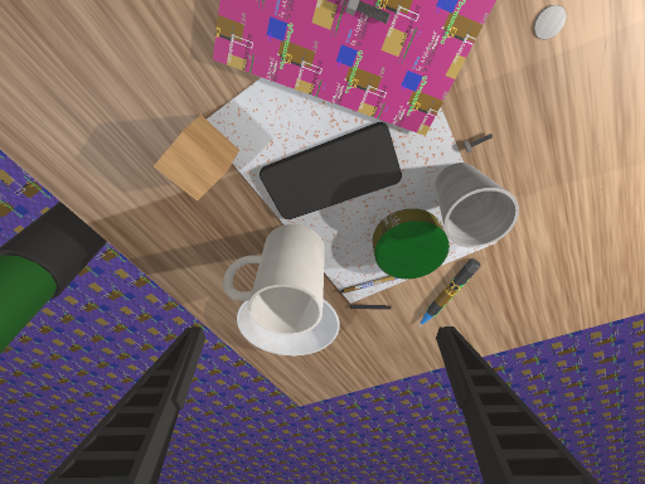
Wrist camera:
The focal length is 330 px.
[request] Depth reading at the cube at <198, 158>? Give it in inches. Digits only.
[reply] 12.0
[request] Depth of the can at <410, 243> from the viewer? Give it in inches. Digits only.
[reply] 14.7
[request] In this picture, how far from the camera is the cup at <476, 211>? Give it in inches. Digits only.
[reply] 13.8
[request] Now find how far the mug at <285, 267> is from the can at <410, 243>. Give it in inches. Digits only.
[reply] 5.6
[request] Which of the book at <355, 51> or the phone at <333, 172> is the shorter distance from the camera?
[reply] book
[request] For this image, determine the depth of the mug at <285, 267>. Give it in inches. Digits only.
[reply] 13.4
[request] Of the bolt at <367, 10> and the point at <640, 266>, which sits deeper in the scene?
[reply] point at <640, 266>
